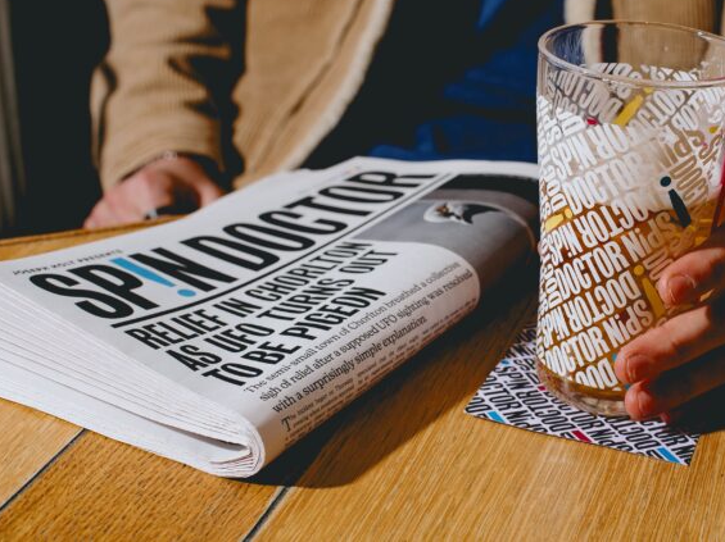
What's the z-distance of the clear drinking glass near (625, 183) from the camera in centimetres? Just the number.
43.3
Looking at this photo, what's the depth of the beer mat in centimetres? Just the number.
46.1
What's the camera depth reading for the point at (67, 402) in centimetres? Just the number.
44.3
